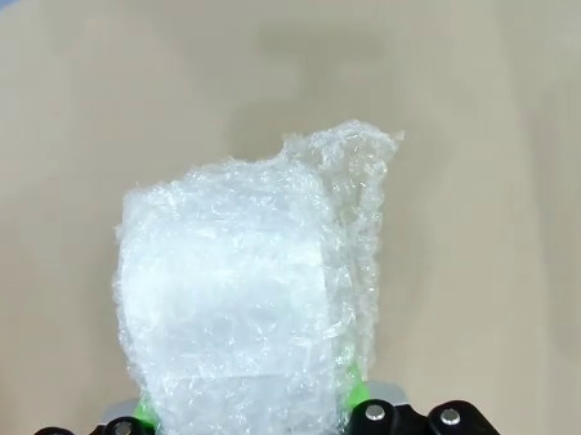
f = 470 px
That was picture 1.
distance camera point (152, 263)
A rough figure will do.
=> 0.10 meters.
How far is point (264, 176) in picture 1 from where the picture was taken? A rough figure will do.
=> 0.11 meters.
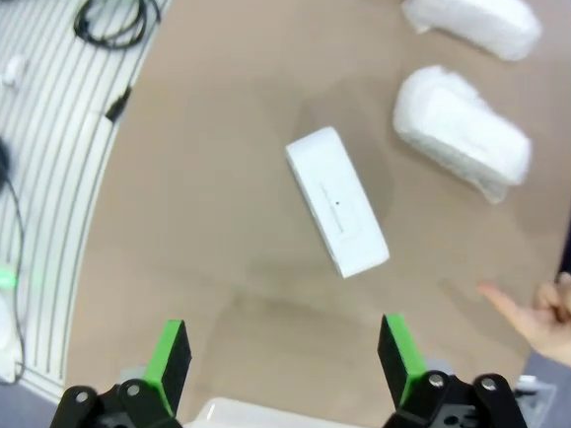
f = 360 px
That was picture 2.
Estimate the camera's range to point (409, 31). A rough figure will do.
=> 0.39 meters.
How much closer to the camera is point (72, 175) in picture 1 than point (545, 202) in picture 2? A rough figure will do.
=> 0.07 meters.
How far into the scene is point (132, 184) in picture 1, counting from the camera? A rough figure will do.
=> 0.32 meters.
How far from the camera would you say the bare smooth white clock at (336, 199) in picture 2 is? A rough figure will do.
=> 0.31 meters.
